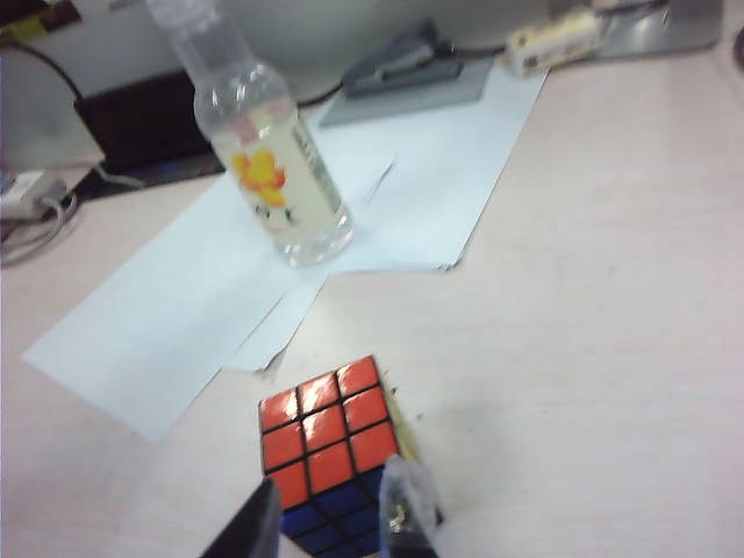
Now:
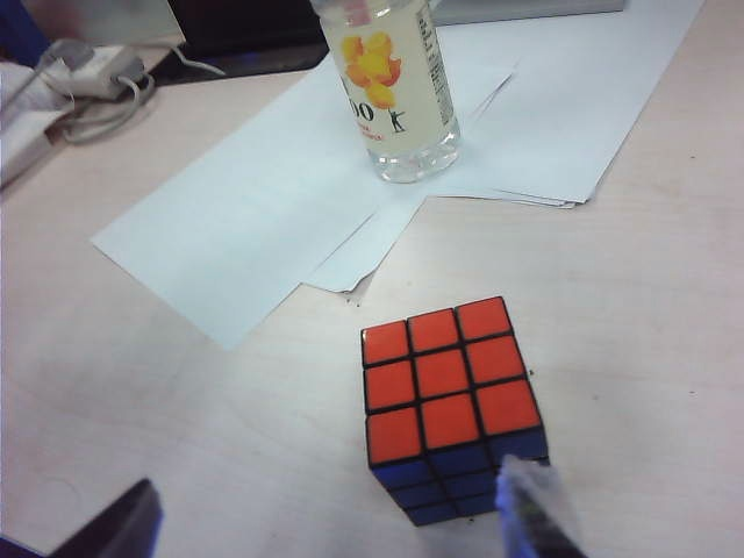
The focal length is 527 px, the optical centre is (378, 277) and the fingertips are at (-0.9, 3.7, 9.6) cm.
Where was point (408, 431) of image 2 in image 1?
[297, 482]
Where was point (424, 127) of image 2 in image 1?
[316, 218]
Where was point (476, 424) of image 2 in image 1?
[350, 466]
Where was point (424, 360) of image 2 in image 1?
[310, 419]
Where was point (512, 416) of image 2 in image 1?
[378, 454]
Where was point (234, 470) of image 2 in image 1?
[165, 552]
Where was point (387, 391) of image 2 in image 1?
[281, 451]
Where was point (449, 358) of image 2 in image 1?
[330, 414]
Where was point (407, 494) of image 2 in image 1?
[310, 540]
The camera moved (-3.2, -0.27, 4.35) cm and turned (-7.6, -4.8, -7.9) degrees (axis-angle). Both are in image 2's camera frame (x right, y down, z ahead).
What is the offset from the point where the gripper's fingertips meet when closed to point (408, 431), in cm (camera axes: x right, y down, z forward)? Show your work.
Match in image 1: (297, 482)
Lens distortion: small
Without the rotation = (297, 482) rotated by (7.6, 4.8, 7.9) degrees = (323, 394)
Shift in x = 323 - 408 = -85 px
Pixels from centre = 323 - 378 = -55 px
Depth = (focal length * move right - pixels from centre * move ahead) / shift = (527 * (-3.2) - (-55) * 4.35) / (-85) = (-1686.4 - (-239.25)) / (-85) = -1447.15 / (-85) = 17.0 cm
Right of the camera = (x - centre x) * depth / focal length = (408 - 378) * 17.0 / 527 = 1.0 cm
Down from the camera = (y - centre y) * depth / focal length = (431 - 277) * 17.0 / 527 = 5.0 cm
From the fingertips = (right, down, depth) - fingertips = (1.0, 5.0, 17.0) - (-0.9, 3.7, 9.6) = (1.9, 1.3, 7.4) cm
Would the fingertips close on that exact spot? no
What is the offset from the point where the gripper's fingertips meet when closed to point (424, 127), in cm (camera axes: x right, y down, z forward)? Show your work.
Match in image 1: (316, 218)
Lens distortion: small
Without the rotation = (316, 218) rotated by (7.6, 4.8, 7.9) degrees = (373, 141)
Shift in x = 373 - 424 = -51 px
Pixels from centre = 373 - 378 = -5 px
Depth = (focal length * move right - pixels from centre * move ahead) / shift = (527 * (-3.2) - (-5) * 4.35) / (-51) = (-1686.4 - (-21.75)) / (-51) = -1664.65 / (-51) = 32.6 cm
Right of the camera = (x - centre x) * depth / focal length = (424 - 378) * 32.6 / 527 = 2.8 cm
Down from the camera = (y - centre y) * depth / focal length = (127 - 277) * 32.6 / 527 = -9.3 cm
From the fingertips = (right, down, depth) - fingertips = (2.8, -9.3, 32.6) - (-0.9, 3.7, 9.6) = (3.7, -13.0, 23.0) cm
Would the fingertips close on that exact spot? no
